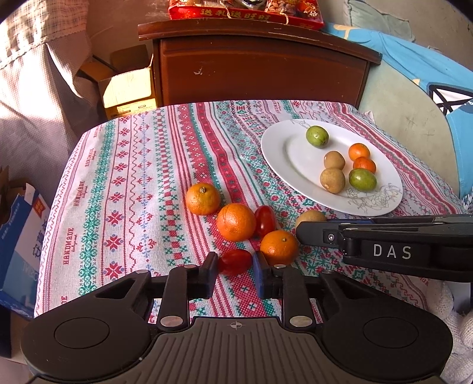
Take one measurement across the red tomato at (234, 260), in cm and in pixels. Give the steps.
Real size ≈ 2.0 cm
Edges: (233, 249), (237, 275)
Size in pixels = √((237 - 233)² + (275 - 249)²) = 26 px
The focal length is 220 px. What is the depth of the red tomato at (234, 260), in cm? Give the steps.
Depth = focal length × real size / size in pixels = 220 × 2.0 / 26 = 16.9 cm
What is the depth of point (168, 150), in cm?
27.2
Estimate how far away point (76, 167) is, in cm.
23.4
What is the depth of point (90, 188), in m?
0.21
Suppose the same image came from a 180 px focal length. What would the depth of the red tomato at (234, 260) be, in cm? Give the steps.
Depth = focal length × real size / size in pixels = 180 × 2.0 / 26 = 13.8 cm
